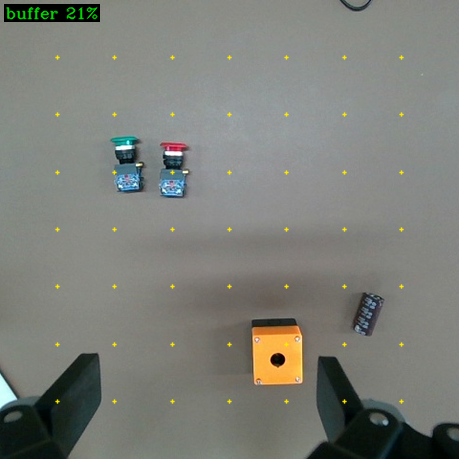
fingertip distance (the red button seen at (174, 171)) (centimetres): 40.9
